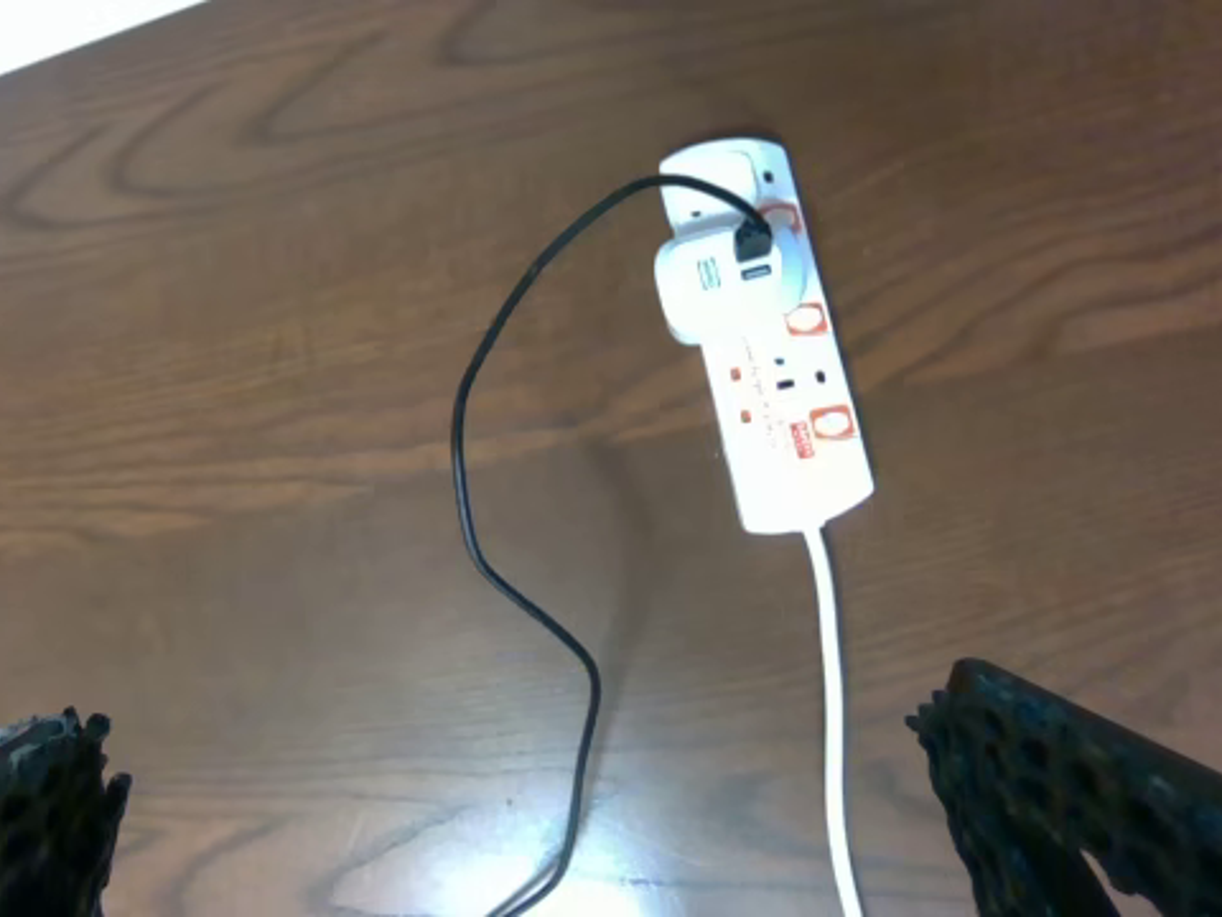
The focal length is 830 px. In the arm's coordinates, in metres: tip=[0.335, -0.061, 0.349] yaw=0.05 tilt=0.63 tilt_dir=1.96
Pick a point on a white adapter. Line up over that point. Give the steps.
White adapter: pixel (742, 294)
Where the gripper would land: (647, 627)
Gap right in the image ~ 0.050 m
Gap up in the image ~ 0.159 m
Image right, in the arm's axes = (cos(yaw), sin(yaw)) = (cos(0.05), sin(0.05)) = (0.999, 0.050)
Image up, in the arm's axes = (-sin(yaw), cos(yaw)) = (-0.050, 0.999)
Move = gap right * image right + gap up * image up = 0.050 * (0.999, 0.050) + 0.159 * (-0.050, 0.999) = (0.042, 0.161) m
Target = tip + move = (0.335, -0.061) + (0.042, 0.161) = (0.377, 0.100) m
Distance to move = sqrt(0.042**2 + 0.161**2) = 0.166 m
Lined up already (within 0.02 m)? 0.166 >= 0.02, so no
